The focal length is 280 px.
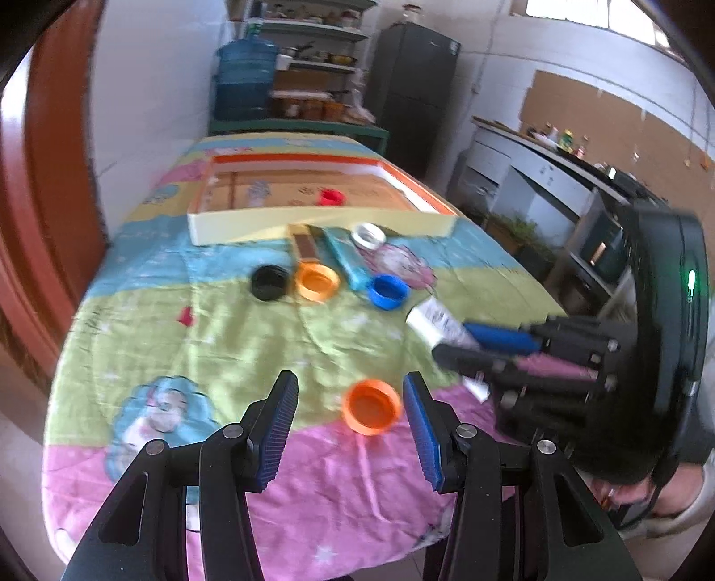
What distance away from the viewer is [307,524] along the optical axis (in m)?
0.096

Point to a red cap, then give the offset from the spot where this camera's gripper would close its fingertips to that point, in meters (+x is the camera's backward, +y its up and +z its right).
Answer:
(331, 197), offset (-0.203, 0.174, -0.027)

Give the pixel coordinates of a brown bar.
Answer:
(306, 248)

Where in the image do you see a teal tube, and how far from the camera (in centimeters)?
[346,262], 23.3 centimeters

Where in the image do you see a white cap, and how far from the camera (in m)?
(369, 236), 0.283 m

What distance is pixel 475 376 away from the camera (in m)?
0.141

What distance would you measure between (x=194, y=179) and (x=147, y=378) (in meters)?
0.348

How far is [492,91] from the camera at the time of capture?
1.514m

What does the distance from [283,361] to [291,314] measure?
0.041 meters

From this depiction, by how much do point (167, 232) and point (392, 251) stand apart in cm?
24.0

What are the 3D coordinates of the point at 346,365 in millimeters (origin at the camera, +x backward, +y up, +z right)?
(-168, -37, -4)

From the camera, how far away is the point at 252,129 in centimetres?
97.2

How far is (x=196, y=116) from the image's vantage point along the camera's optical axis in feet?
1.896

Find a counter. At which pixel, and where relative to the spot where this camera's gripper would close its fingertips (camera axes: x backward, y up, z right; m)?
[536,170], offset (-0.861, 0.690, 0.892)

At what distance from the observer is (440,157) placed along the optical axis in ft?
7.282

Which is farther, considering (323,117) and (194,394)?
(323,117)

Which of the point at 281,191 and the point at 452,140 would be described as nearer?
the point at 281,191

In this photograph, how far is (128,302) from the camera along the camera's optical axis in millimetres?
162

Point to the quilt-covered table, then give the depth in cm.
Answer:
(179,340), 15.4 cm

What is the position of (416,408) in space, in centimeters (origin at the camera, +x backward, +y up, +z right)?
(-9.5, -3.8, 2.4)

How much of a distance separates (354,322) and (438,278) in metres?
0.112

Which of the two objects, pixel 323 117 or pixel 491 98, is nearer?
pixel 323 117

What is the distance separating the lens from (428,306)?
18.1 centimetres
